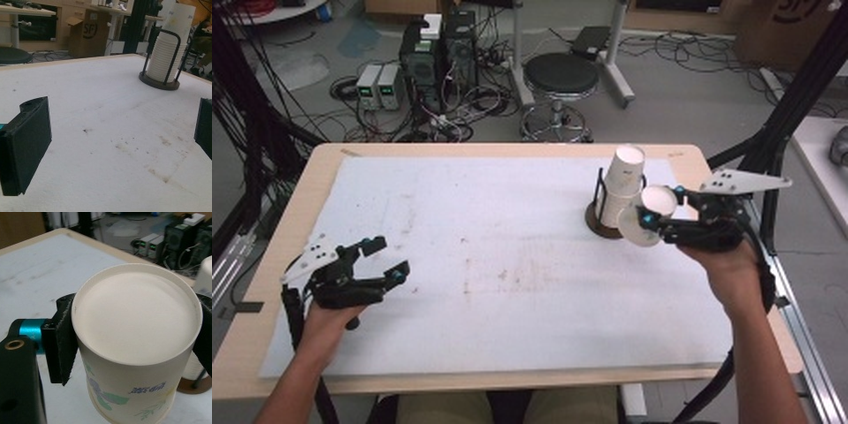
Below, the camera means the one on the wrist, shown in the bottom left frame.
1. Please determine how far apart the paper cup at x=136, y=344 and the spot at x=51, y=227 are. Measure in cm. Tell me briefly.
Just about 230.1 centimetres.
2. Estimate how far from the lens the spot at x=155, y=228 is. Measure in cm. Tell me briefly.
Somewhere near 244.8 centimetres.
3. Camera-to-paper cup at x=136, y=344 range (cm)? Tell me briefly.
Maybe 7.9 centimetres.
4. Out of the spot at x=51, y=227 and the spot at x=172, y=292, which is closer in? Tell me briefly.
the spot at x=172, y=292
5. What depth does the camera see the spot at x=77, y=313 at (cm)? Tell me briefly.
Somewhere near 9.1 centimetres.
